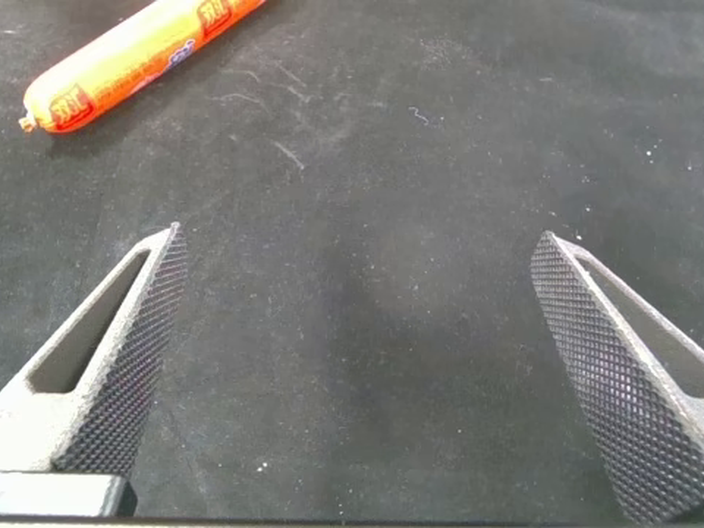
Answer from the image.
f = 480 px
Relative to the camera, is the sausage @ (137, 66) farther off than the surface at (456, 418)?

Yes.

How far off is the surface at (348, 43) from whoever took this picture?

0.268 m.

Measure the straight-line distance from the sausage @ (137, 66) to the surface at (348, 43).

0.114 m.

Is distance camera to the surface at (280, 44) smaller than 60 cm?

Yes.

